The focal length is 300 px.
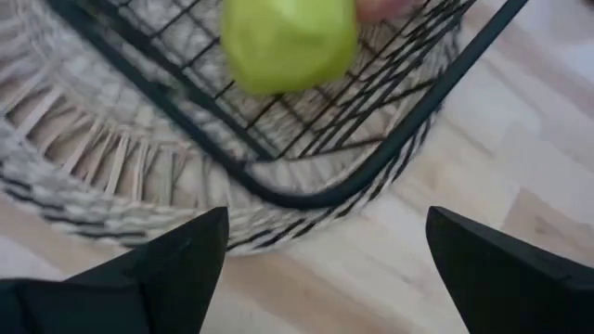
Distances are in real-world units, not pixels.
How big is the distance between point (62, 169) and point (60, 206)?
0.02 meters

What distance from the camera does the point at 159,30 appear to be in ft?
0.66

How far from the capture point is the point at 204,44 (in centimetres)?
20.4

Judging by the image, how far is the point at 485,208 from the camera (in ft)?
0.72

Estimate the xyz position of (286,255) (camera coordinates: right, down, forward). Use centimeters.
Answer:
(-0.8, 5.7, 19.8)

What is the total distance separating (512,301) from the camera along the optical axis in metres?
0.07

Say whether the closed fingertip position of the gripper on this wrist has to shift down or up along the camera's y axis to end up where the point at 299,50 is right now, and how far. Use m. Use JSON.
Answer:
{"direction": "up", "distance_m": 0.080}

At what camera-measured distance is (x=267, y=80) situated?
169 millimetres

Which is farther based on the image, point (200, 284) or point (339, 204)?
point (339, 204)

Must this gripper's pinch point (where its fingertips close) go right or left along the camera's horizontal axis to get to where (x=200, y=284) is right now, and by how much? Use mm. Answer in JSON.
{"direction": "left", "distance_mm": 38}

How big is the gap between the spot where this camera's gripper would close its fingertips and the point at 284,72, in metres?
0.09

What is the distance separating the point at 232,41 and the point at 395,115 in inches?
4.82

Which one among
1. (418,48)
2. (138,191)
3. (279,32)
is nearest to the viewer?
(279,32)

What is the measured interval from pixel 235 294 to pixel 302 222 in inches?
2.46

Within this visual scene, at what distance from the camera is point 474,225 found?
0.282 feet

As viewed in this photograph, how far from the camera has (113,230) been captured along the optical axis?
0.18m

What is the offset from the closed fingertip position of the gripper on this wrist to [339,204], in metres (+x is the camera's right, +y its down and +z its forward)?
(0.016, 0.006, 0.092)

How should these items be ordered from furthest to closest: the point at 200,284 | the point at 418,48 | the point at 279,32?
the point at 418,48, the point at 279,32, the point at 200,284

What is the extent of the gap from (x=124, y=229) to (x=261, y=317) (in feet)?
0.33

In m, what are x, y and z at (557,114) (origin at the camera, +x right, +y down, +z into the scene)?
(0.203, -0.042, 0.234)

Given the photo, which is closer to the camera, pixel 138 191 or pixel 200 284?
pixel 200 284

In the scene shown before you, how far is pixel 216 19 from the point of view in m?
0.21

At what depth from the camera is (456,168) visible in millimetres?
220

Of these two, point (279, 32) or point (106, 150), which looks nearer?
point (279, 32)

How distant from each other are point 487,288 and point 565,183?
219 millimetres

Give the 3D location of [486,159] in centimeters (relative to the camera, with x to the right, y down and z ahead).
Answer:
(14.0, -0.7, 22.3)

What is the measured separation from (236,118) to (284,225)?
0.08 m
